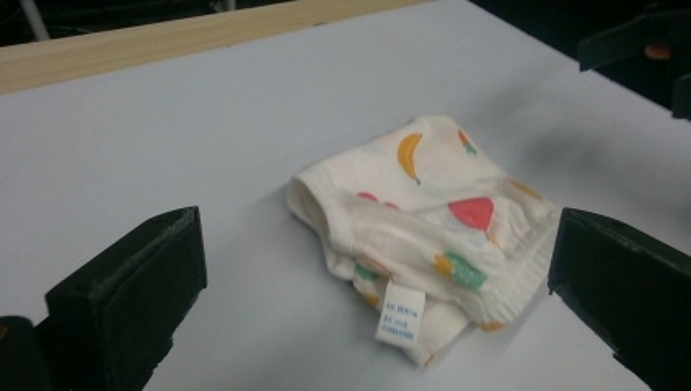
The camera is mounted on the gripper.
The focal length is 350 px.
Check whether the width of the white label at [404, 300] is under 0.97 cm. no
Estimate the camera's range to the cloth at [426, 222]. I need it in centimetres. 18.6 cm
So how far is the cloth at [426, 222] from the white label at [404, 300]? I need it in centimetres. 4.2 cm
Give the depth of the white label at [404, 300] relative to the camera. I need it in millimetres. 173 mm
